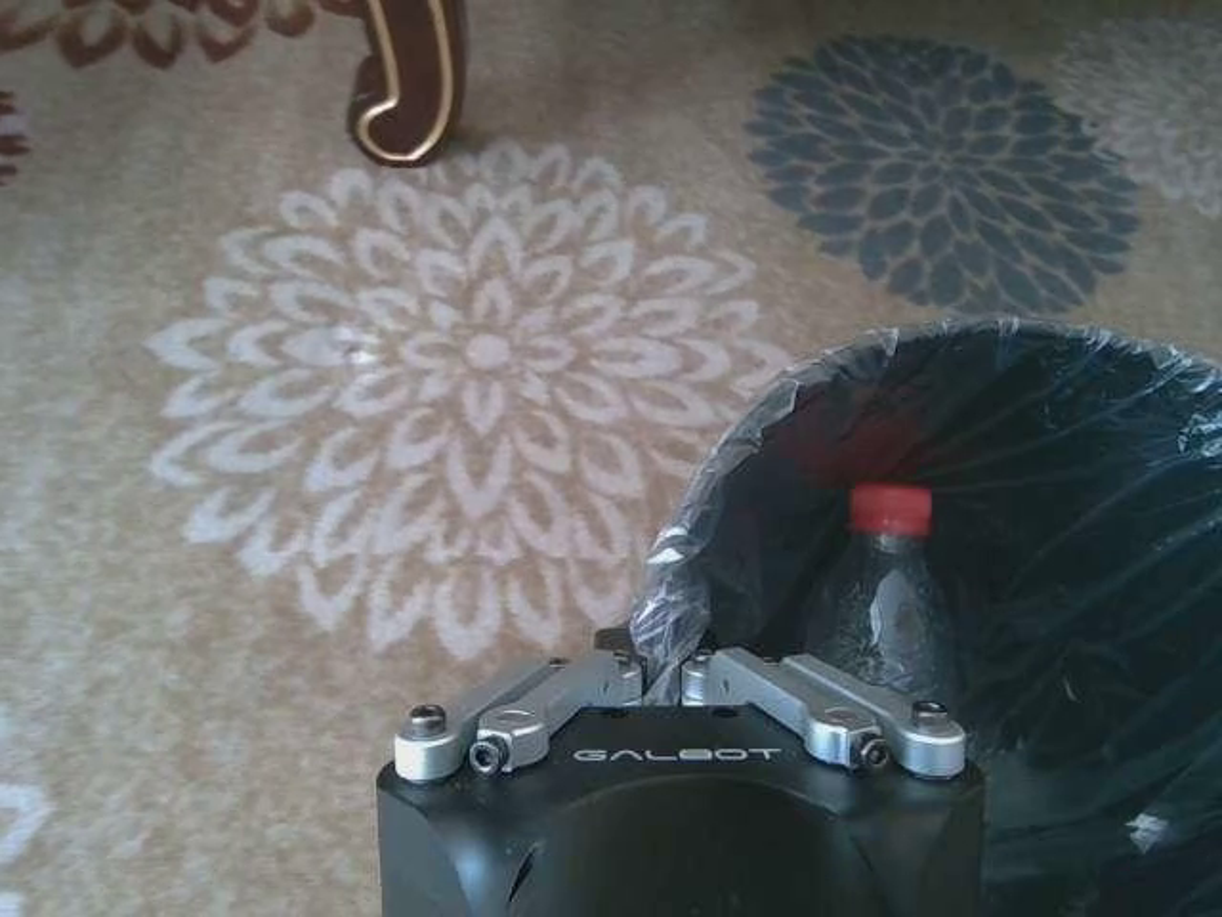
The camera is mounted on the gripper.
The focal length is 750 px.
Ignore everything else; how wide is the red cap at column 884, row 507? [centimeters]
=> Somewhere near 1.5 centimeters.
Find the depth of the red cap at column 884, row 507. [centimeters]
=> Roughly 23.9 centimeters.
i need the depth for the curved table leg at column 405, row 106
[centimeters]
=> It's 57.8 centimeters away.
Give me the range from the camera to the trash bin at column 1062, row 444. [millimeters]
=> About 231 millimeters.
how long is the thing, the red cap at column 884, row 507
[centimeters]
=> It comes to about 2.5 centimeters.
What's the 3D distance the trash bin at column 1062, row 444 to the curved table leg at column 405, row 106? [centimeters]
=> Approximately 53.3 centimeters.
